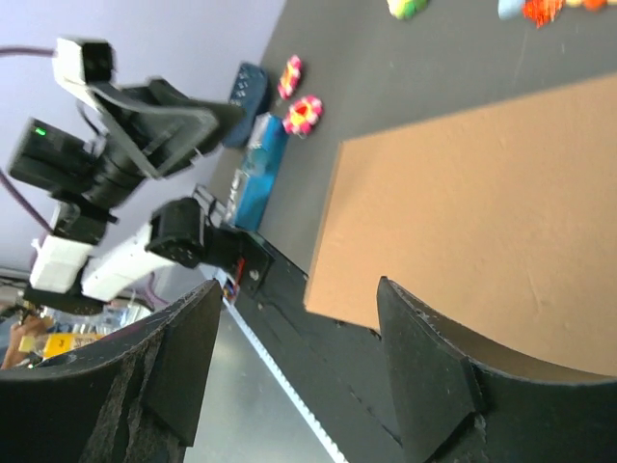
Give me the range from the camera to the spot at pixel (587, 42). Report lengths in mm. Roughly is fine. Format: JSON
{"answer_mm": 299}
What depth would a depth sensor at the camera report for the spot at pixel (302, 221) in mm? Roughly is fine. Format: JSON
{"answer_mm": 529}
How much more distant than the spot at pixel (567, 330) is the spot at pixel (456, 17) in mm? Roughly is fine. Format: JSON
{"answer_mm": 205}
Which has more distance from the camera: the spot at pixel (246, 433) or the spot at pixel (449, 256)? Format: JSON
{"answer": "spot at pixel (246, 433)"}
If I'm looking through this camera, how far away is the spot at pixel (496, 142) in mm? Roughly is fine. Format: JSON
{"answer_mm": 268}
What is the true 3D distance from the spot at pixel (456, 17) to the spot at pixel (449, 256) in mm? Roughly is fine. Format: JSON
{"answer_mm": 295}
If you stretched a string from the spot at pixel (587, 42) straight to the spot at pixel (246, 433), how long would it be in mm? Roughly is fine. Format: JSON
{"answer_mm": 552}
